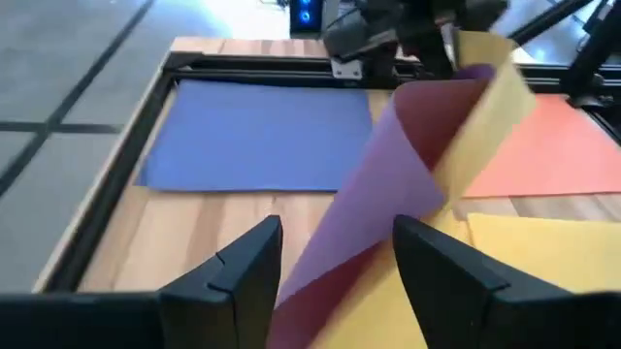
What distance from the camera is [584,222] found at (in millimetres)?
388

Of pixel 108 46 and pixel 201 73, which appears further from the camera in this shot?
pixel 108 46

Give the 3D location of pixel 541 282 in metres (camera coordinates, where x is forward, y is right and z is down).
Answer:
(0.062, 0.046, 0.021)

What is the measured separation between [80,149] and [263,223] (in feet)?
5.634

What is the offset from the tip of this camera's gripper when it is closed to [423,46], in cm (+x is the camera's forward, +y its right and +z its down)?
(12.8, 7.4, -11.9)

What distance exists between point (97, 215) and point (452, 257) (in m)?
0.395

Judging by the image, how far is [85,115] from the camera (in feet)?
5.239

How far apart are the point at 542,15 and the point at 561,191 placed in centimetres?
29.4

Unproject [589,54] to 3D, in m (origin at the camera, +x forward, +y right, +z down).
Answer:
(0.538, 0.478, -0.213)

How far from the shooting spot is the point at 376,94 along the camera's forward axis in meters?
0.553

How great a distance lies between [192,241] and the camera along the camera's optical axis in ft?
1.139

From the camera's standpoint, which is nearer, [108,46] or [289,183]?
[289,183]

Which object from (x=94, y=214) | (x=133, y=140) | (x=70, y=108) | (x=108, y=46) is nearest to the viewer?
(x=94, y=214)

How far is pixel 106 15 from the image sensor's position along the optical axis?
2.360 m

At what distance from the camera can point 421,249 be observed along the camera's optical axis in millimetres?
84

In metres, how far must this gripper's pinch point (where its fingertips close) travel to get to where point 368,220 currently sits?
0.018

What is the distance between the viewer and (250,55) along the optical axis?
0.590 meters

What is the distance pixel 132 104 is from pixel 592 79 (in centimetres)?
186.2

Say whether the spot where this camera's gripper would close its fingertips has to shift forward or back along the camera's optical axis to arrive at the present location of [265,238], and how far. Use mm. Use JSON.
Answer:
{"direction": "back", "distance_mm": 27}

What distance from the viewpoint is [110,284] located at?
1.021ft

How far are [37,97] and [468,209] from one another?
7.089 ft

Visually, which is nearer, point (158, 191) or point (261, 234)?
point (261, 234)

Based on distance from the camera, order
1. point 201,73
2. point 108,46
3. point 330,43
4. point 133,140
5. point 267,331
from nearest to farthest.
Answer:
point 267,331, point 330,43, point 133,140, point 201,73, point 108,46

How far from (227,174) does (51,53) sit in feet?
7.633

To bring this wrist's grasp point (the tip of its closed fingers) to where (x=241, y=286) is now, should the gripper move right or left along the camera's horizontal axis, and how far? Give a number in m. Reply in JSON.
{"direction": "left", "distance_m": 0.024}

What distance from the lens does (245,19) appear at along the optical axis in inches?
94.91

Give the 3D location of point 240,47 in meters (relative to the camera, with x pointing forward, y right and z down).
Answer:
(0.635, -0.148, -0.263)
